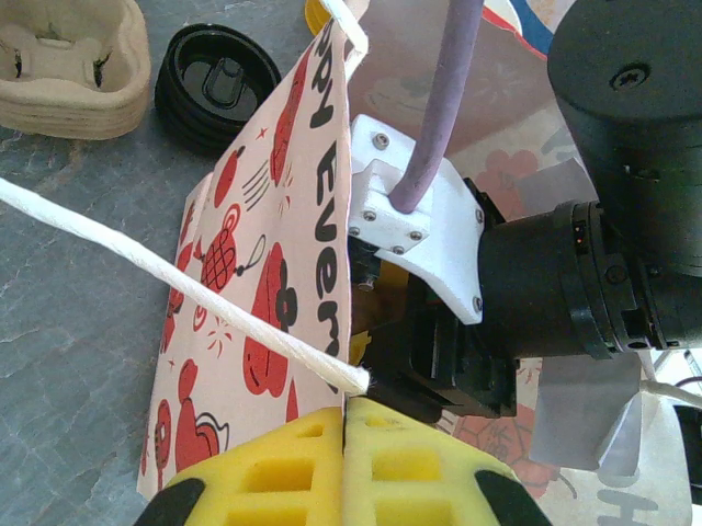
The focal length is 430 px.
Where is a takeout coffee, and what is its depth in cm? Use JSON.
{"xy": [214, 82], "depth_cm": 33.8}
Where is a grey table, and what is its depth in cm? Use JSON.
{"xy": [66, 329], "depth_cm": 29.0}
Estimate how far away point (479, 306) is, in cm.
16.0
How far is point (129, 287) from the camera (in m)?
0.316
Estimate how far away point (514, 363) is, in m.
0.187
